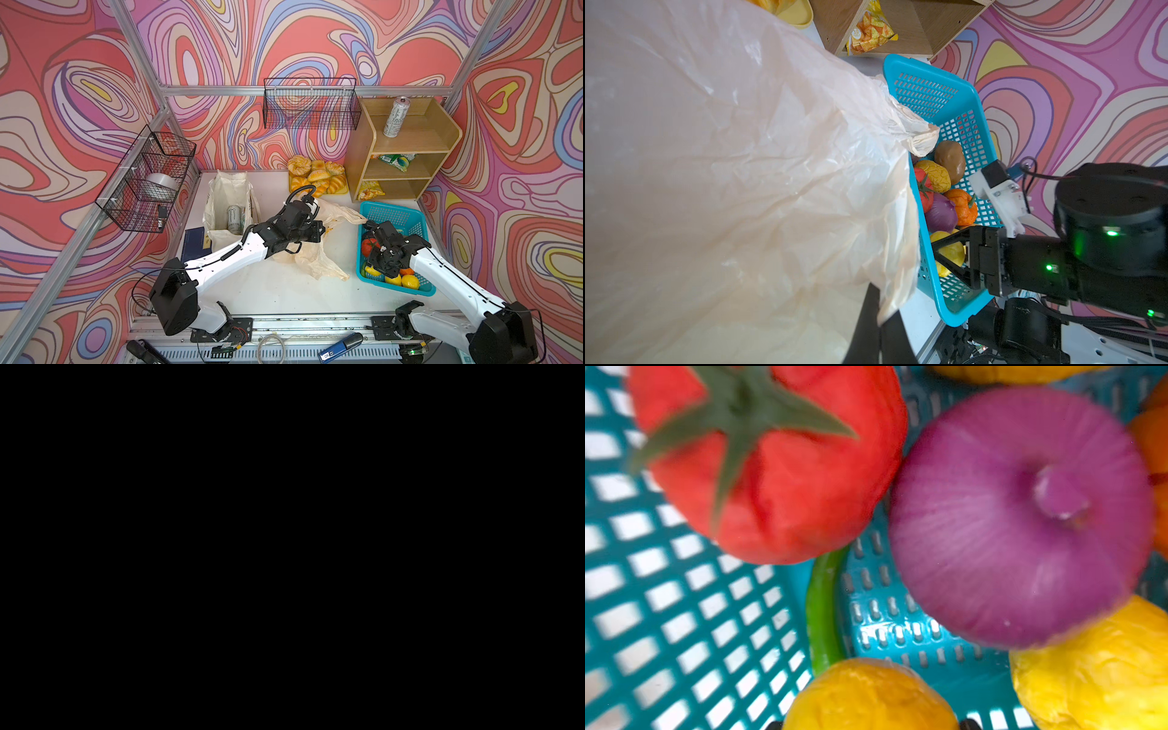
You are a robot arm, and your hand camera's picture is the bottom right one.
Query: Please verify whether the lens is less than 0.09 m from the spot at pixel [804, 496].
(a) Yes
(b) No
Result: a
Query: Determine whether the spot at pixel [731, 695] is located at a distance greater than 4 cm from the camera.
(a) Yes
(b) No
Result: a
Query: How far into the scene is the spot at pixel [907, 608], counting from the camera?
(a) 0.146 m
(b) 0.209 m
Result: a
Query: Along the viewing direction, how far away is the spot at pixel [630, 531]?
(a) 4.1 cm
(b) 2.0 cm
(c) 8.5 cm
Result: c
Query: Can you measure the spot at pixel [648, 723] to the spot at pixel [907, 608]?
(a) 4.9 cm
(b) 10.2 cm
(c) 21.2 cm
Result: b
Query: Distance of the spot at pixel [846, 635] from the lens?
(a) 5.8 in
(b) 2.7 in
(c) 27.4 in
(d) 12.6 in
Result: a
